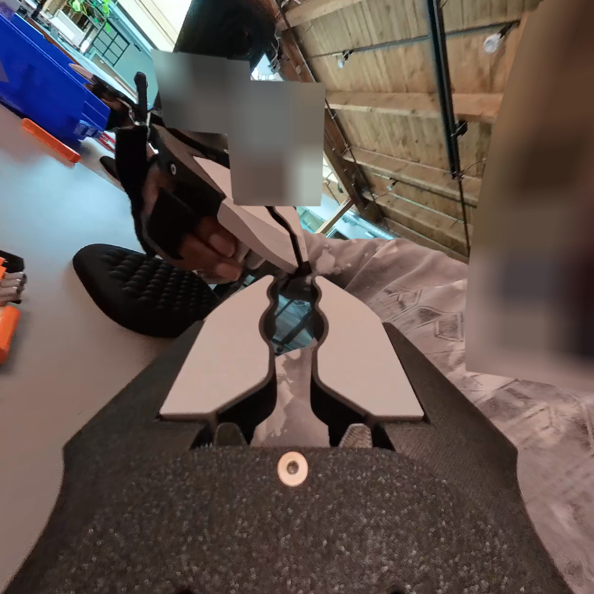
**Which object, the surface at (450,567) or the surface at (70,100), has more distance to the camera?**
The surface at (70,100)

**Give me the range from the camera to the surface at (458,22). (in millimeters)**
2341 millimetres

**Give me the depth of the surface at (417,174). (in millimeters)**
4193 millimetres

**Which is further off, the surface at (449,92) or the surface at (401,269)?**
The surface at (449,92)

